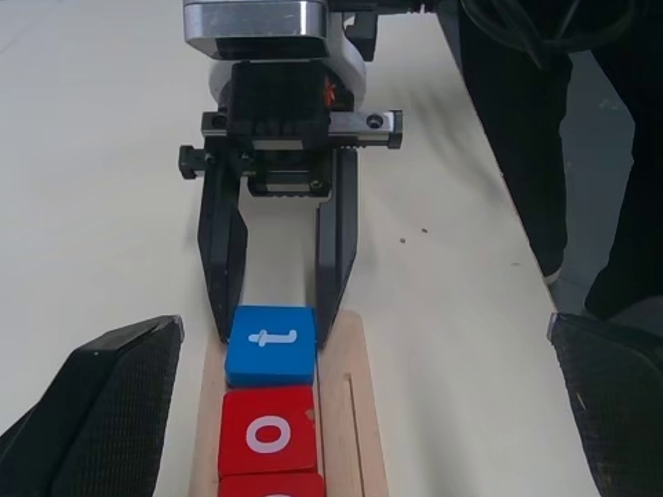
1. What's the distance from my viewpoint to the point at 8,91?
424 mm
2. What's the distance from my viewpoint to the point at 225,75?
206 mm
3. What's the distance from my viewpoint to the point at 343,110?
222 mm
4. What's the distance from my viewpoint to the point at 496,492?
160 mm
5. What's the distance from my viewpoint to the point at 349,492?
158 mm
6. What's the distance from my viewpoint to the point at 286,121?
190 mm
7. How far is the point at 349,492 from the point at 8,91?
418 mm
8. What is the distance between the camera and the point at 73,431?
62 mm
